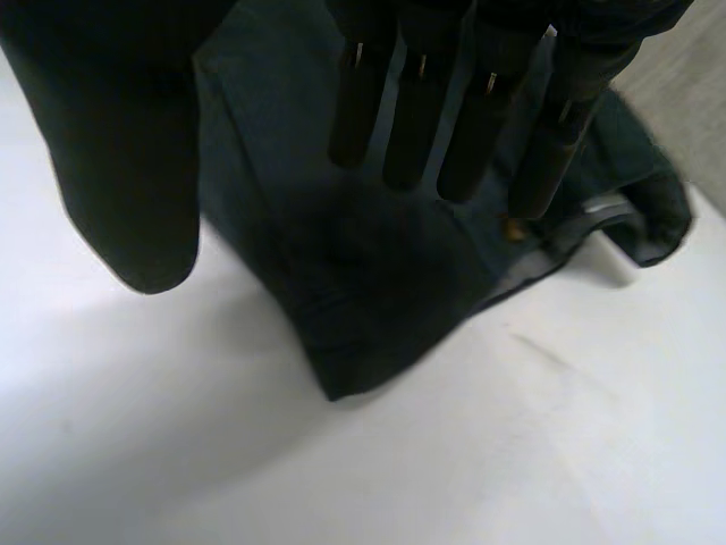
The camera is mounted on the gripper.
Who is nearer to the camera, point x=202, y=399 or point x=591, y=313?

point x=202, y=399

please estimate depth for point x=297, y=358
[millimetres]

187

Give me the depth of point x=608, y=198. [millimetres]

262

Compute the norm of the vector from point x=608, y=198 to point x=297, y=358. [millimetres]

204

